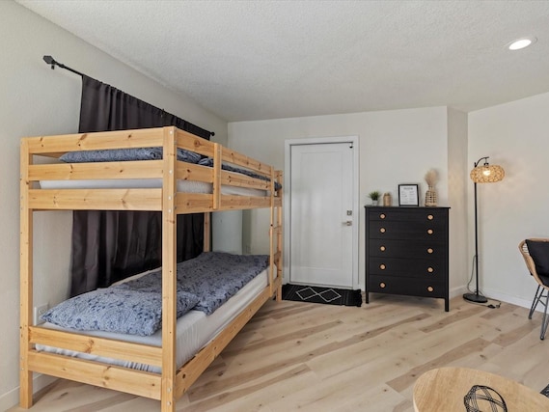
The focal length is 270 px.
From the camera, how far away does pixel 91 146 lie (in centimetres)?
145

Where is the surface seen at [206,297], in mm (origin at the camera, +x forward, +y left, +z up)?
(1771, 441, -603)

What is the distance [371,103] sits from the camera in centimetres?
315

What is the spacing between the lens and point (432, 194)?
10.0 ft

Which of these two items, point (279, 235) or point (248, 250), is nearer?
point (279, 235)

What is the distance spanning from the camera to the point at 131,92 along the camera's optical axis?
2.38 metres

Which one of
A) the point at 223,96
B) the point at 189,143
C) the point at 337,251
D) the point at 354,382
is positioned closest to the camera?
the point at 189,143

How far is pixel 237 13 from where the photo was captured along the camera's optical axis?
1.63m

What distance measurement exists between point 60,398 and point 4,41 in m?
2.09

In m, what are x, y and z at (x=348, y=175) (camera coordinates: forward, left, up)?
(3.58, -1.01, 0.42)

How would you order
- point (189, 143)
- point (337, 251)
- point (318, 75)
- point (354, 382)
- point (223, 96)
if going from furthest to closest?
point (337, 251) → point (223, 96) → point (318, 75) → point (354, 382) → point (189, 143)

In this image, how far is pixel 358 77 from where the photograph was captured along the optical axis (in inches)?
96.9

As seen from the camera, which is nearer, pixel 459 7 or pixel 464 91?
pixel 459 7

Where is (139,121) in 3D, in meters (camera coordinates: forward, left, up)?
(2.39, 1.18, 0.74)

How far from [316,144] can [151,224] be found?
233 cm

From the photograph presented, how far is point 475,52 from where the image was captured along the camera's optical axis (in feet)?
6.57

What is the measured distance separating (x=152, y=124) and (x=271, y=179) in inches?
49.3

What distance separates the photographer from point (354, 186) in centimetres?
351

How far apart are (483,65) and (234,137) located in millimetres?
2973

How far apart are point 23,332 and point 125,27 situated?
197cm

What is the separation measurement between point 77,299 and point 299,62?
7.58 feet

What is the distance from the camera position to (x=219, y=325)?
5.95 ft

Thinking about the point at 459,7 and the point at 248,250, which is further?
the point at 248,250
